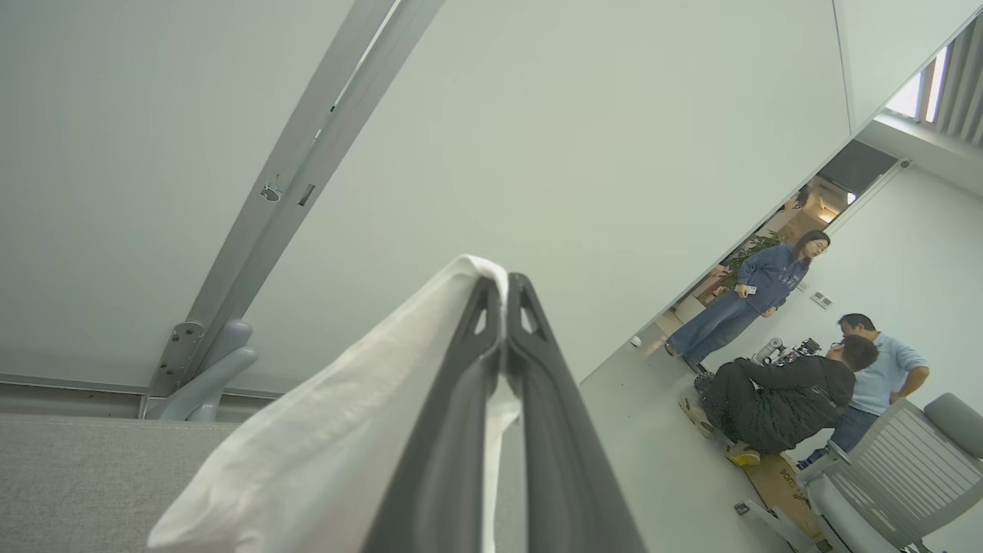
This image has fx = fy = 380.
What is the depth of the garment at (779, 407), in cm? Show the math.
Physical size ≈ 50.7 cm
Opposite edges: (778, 367), (781, 451)
Size in pixels = √((781 − 778)² + (451 − 367)²) = 84 px
Depth = focal length × physical size ÷ size in pixels = 380 × 50.7 ÷ 84 = 229.4 cm
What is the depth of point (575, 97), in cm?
56.3
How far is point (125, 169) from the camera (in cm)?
38.7
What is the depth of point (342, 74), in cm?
42.1
